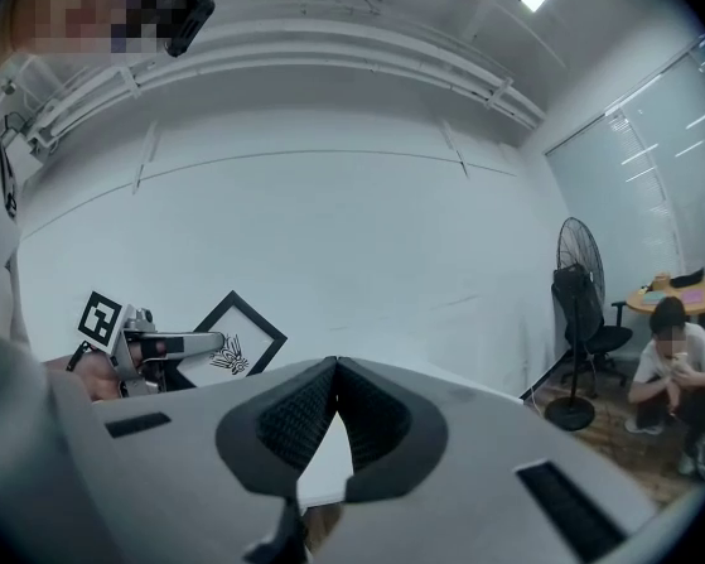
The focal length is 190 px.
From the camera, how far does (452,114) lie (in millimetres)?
1339

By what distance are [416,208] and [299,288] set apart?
0.837 metres

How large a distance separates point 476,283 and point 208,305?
156.4 centimetres

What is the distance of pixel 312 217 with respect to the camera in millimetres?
954

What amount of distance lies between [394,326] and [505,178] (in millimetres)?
1725

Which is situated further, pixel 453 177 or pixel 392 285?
pixel 453 177

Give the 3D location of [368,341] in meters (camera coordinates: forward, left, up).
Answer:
(0.963, -0.085, -0.304)

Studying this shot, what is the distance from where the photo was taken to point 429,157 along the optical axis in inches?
46.43

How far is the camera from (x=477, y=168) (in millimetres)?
1292

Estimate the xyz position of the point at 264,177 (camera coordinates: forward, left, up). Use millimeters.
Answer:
(911, 492, 586)

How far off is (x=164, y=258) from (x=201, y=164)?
0.603 m

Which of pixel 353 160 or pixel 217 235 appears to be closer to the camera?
pixel 217 235

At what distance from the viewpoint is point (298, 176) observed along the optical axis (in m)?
0.955

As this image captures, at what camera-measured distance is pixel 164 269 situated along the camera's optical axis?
74.6cm

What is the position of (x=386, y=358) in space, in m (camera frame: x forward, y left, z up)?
(0.975, -0.181, -0.406)

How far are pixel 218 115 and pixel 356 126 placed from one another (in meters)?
0.998

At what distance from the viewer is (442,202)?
115.3 cm

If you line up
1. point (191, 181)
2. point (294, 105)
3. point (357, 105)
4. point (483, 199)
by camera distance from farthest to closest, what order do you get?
point (483, 199) → point (357, 105) → point (294, 105) → point (191, 181)

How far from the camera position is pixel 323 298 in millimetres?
933

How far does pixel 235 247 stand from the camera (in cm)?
85.1

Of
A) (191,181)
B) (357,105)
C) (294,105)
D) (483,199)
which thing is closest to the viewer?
(191,181)

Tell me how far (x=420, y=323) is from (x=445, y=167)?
1.129 meters
